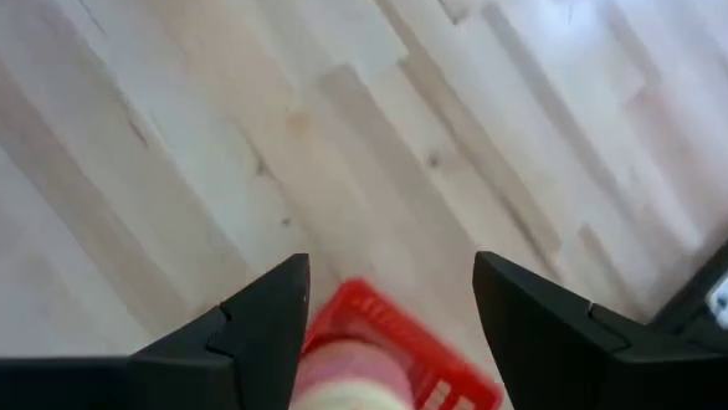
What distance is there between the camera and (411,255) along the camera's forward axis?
0.280 metres

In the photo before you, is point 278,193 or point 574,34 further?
point 574,34

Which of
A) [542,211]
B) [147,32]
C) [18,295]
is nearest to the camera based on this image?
[18,295]

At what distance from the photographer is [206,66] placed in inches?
10.24

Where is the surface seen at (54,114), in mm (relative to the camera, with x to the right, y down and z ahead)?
(-185, -54, 238)

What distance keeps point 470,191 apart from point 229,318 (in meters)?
0.248

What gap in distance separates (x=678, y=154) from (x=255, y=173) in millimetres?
348

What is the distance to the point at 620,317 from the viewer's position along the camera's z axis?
2.74 inches

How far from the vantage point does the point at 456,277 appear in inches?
11.26

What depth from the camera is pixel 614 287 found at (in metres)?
0.315

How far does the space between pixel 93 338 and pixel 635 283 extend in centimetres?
38.4

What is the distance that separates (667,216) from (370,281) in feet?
0.847

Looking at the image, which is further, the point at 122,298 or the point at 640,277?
the point at 640,277

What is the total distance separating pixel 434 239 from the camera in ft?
0.935

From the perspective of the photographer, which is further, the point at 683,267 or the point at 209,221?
the point at 683,267

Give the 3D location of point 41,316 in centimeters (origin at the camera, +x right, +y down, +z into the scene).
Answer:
(-18.4, 6.3, 22.7)

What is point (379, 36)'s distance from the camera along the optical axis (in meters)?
0.289

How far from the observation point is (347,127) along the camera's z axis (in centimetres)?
27.8

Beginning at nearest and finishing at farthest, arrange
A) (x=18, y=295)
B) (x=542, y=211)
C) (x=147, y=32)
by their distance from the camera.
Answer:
(x=18, y=295) < (x=147, y=32) < (x=542, y=211)

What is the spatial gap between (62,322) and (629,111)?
43.3 cm

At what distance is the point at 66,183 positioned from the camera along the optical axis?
9.30 inches

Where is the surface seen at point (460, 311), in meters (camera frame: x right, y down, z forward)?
(0.068, 0.075, 0.284)

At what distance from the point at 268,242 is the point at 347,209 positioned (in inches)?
2.19
